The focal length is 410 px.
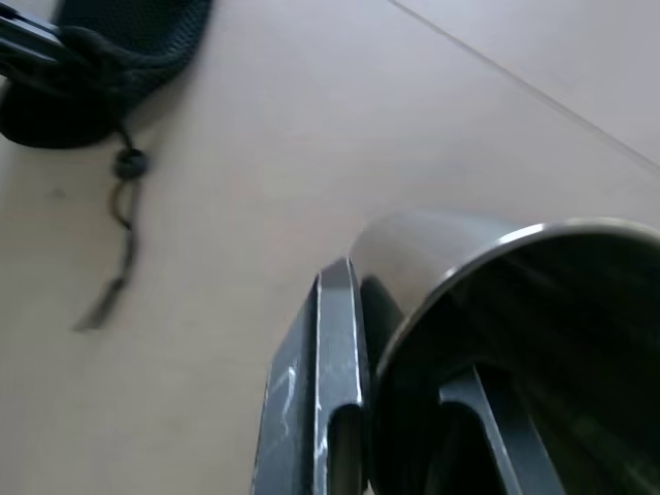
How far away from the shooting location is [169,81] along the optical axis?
244 millimetres

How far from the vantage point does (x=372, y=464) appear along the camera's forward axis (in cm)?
6.0

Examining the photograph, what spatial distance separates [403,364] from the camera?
61 mm

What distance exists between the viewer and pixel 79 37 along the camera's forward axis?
0.207 m

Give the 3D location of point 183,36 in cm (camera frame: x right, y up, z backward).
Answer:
(-8.5, 12.7, -24.2)

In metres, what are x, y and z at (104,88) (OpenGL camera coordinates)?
(-0.122, 0.089, -0.224)

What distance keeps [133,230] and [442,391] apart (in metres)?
0.202

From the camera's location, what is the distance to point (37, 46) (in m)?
0.203

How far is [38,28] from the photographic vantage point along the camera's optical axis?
7.95 inches

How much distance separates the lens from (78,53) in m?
0.210

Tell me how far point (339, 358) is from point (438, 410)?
1.6cm

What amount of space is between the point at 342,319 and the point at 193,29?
0.244 m

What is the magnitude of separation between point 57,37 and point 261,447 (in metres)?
0.238

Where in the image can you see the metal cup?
(516,310)

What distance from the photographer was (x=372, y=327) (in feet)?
0.225
